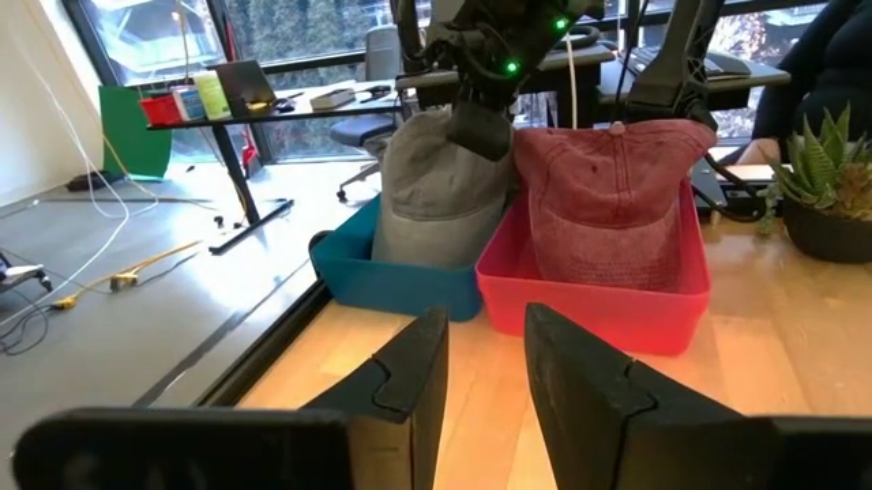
- required lateral move for the teal bin near (397, 278): left
- remaining fingertip advance to the red bin near (600, 306): 22.0 cm
- the teal bin near (397, 278) axial distance ahead of gripper: 30.1 cm
- the red bin near (600, 306) lateral offset from jaws: 11.7 cm to the right
